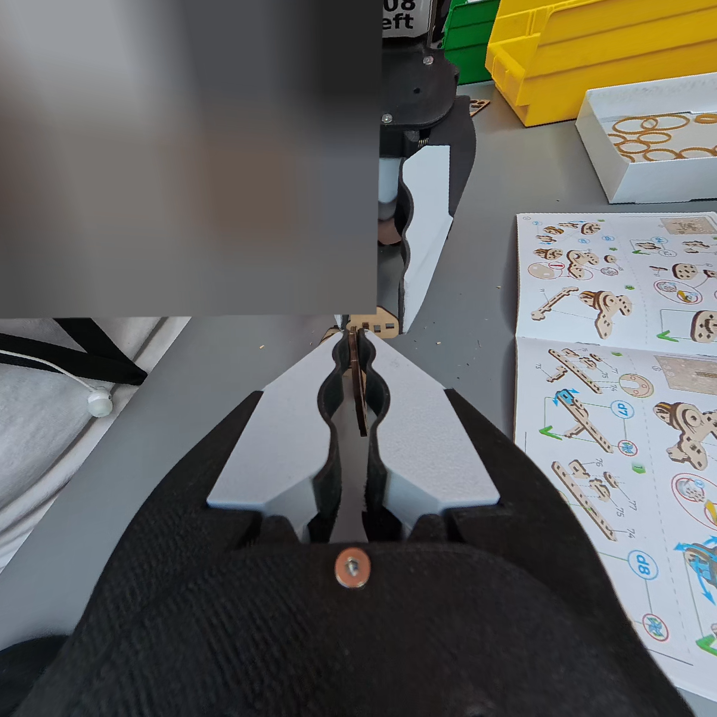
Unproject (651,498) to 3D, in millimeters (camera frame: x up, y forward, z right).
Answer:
(-63, 136, 132)

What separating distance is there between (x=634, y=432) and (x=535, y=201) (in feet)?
0.77

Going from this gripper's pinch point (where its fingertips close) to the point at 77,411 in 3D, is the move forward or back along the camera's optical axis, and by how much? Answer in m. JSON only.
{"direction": "forward", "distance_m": 0.042}

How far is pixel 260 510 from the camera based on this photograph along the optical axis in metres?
0.06

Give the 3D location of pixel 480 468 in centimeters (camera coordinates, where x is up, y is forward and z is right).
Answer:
(-2.6, 7.1, 2.9)

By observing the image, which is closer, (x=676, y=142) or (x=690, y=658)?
(x=690, y=658)

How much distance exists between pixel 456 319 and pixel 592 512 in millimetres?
134

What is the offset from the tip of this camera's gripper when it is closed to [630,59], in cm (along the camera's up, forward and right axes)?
(31.1, 17.4, 29.7)

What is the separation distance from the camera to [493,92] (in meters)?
0.48

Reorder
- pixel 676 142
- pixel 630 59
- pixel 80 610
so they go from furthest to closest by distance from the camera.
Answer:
pixel 630 59 > pixel 676 142 > pixel 80 610

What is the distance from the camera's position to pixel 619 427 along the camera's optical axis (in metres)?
0.15

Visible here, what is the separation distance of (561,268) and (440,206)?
124 millimetres

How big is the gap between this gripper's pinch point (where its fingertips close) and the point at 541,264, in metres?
0.17

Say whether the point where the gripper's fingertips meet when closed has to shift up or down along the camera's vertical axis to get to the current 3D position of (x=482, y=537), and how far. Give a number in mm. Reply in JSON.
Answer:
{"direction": "down", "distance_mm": 48}

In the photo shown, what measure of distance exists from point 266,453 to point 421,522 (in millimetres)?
39

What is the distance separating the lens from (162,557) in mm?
55

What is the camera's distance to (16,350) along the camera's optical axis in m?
0.16

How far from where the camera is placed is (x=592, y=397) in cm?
16.4

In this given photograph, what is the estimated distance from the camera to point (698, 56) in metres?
0.32

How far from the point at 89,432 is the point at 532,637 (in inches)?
10.79

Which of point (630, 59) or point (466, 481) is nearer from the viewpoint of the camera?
point (466, 481)

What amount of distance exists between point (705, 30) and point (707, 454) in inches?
17.92

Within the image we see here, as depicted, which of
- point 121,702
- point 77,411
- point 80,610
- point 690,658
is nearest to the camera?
point 121,702

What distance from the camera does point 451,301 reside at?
233 millimetres

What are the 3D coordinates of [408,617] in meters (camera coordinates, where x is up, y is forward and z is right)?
(-0.038, 0.045, 0.007)

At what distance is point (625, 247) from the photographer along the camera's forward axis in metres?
0.23

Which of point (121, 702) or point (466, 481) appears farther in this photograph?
point (466, 481)
